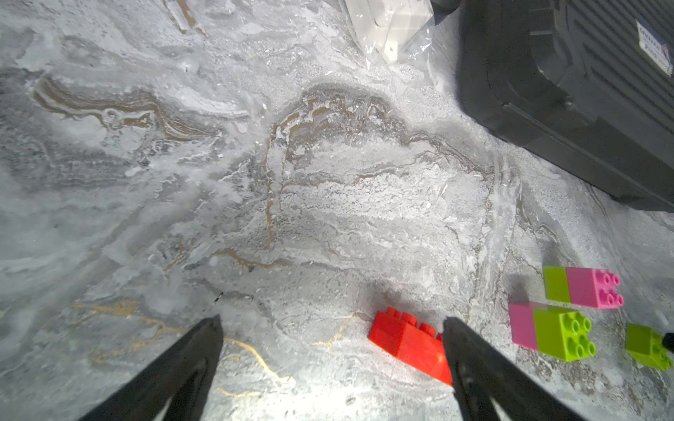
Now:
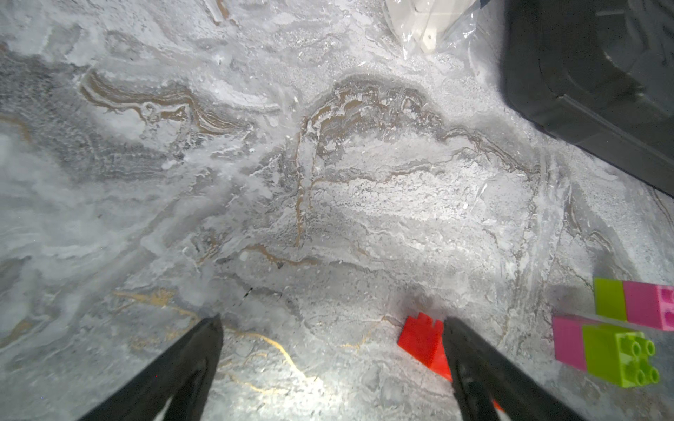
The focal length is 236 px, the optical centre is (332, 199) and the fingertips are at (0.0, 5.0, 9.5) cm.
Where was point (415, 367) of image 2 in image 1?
[385, 359]
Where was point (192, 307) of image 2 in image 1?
[159, 315]
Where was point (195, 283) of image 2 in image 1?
[162, 291]
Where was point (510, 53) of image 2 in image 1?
[464, 65]
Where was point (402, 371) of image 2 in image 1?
[373, 364]
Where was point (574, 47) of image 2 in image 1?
[514, 61]
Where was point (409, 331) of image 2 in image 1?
[379, 325]
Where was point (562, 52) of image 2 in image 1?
[505, 65]
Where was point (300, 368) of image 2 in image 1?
[273, 369]
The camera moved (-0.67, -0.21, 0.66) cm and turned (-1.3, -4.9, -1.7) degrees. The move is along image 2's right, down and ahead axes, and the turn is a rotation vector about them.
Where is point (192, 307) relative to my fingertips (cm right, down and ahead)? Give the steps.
In image 1: (159, 315)
Lens distortion: small
Corrected for the turn = (159, 315) rotated by (1.3, 4.9, 1.7) degrees = (187, 298)
Parallax in y = 298 - 307 = -9 px, too small to triangulate
Estimated depth ≈ 12.5 cm
Right of the camera ≈ -7.4 cm
Down from the camera ≈ 5.4 cm
Offset = (right, down, depth) - fingertips = (-7.4, 5.4, 12.5) - (0.0, 5.0, 9.5) = (-7.4, 0.4, 3.0) cm
Would the fingertips close on that exact spot? no
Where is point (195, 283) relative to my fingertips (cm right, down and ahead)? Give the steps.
In image 1: (162, 291)
Lens distortion: small
Corrected for the turn = (162, 291) rotated by (1.3, 4.9, 1.7) degrees = (190, 276)
Parallax in y = 276 - 283 = -7 px, too small to triangulate
Estimated depth ≈ 12.7 cm
Right of the camera ≈ -7.3 cm
Down from the camera ≈ 4.3 cm
Offset = (right, down, depth) - fingertips = (-7.3, 4.3, 12.7) - (0.0, 5.0, 9.5) = (-7.3, -0.7, 3.2) cm
Would the fingertips close on that exact spot? no
